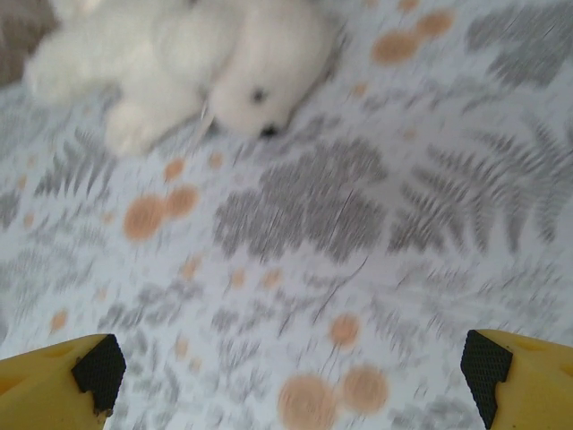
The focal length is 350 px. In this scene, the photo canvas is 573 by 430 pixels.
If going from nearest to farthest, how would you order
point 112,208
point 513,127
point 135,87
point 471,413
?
point 471,413
point 513,127
point 135,87
point 112,208

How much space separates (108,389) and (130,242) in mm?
262

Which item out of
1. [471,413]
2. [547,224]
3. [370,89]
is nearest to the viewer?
[471,413]

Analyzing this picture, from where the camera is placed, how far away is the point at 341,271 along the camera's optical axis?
0.850 ft

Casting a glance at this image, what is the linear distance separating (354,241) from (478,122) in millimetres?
134

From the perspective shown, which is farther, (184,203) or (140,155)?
(140,155)

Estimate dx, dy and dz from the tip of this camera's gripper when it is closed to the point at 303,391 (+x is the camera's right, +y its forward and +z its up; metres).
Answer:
(0.008, 0.144, -0.085)

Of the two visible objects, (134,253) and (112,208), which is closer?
(134,253)

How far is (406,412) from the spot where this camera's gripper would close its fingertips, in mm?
166

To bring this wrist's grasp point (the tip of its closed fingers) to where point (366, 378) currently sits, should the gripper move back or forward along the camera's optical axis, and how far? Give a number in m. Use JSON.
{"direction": "forward", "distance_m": 0.136}

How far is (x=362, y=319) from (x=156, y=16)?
0.267 meters

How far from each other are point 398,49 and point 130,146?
0.271 metres

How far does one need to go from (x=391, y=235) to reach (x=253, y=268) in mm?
110

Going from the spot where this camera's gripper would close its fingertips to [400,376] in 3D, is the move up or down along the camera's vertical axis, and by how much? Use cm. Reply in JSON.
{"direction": "down", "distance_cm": 6.8}

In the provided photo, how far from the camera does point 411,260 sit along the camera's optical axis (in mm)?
247

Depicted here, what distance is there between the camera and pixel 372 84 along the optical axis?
0.311 meters

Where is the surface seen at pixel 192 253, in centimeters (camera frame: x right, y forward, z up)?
(-8.4, 30.3, -3.3)

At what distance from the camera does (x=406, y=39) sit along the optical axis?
0.318 metres

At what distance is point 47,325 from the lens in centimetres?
32.1

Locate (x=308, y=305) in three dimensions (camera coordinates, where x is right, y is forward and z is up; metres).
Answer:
(0.014, 0.257, -0.066)

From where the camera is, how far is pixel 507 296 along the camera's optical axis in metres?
0.222

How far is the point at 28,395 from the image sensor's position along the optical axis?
6.1cm

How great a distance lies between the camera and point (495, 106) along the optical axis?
0.270 metres

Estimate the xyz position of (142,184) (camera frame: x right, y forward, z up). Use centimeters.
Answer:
(-14.6, 34.8, 3.0)

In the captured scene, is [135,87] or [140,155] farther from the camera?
[140,155]

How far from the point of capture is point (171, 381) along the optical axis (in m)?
0.267
